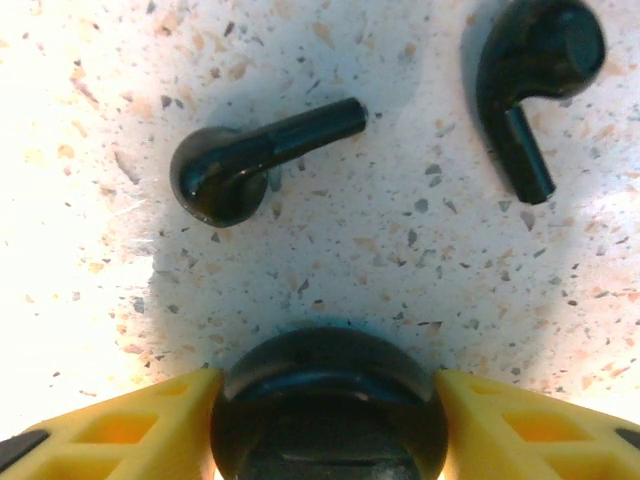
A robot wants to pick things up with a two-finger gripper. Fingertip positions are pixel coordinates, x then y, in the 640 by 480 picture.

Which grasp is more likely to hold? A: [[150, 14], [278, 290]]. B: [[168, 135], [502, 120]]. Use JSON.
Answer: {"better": "A", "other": "slips"}

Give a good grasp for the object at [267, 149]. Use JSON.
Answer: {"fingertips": [[204, 82], [244, 249]]}

